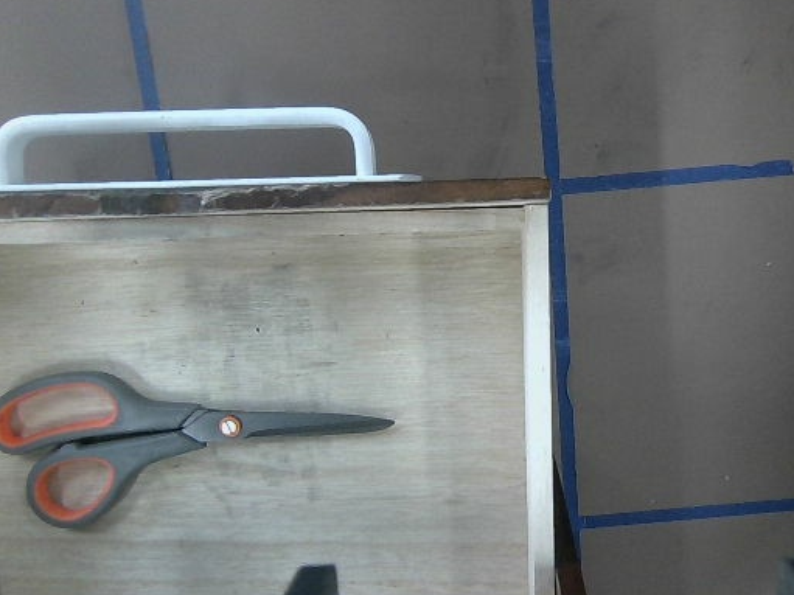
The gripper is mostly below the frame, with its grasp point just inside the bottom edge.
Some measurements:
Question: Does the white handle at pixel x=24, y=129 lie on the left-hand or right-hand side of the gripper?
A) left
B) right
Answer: A) left

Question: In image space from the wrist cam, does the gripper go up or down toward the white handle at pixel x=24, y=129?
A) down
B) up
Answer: B) up

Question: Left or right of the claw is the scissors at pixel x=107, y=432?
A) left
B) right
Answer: A) left

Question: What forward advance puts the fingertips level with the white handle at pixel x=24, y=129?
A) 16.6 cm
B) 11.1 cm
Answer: A) 16.6 cm

